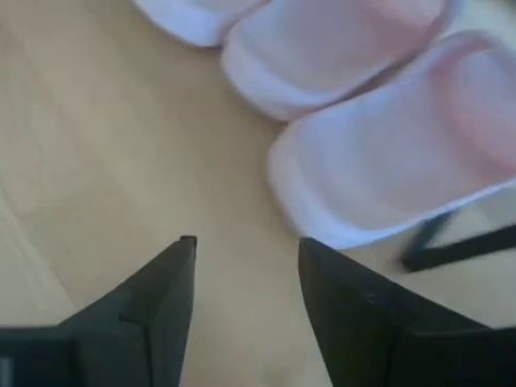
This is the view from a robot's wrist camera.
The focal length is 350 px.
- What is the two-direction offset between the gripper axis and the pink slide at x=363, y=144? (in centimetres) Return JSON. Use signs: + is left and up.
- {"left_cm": -6.7, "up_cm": 1.3}
